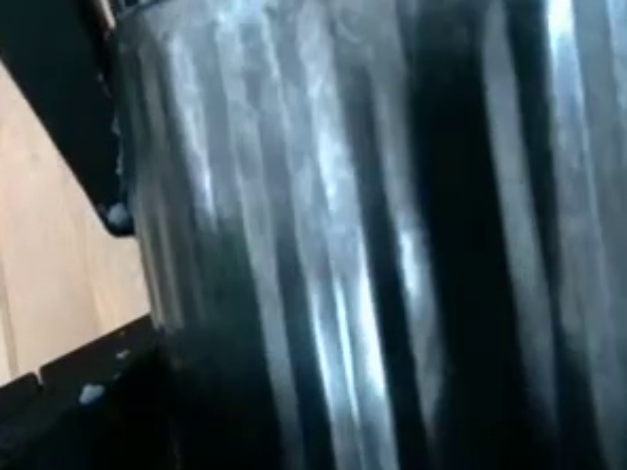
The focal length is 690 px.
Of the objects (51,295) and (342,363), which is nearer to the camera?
(342,363)

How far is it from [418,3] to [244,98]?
1.9 centimetres

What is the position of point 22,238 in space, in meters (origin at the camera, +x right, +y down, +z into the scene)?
(-0.167, 0.001, 0.420)

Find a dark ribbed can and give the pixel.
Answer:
[460, 193]

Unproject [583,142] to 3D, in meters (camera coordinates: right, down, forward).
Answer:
(0.024, -0.008, 0.058)

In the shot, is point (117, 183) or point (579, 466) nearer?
point (579, 466)

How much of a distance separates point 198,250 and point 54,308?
34.3 centimetres

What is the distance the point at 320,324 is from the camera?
2.57 inches

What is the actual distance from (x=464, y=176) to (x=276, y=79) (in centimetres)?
2.0

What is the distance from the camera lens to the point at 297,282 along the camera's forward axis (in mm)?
66

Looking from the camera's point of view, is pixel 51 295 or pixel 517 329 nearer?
pixel 517 329

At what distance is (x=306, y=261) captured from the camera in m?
0.065

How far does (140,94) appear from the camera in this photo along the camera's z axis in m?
0.073

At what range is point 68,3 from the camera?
7.8 centimetres

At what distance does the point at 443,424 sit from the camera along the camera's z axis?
0.203 feet

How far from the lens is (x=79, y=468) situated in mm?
72

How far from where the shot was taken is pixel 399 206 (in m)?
0.061
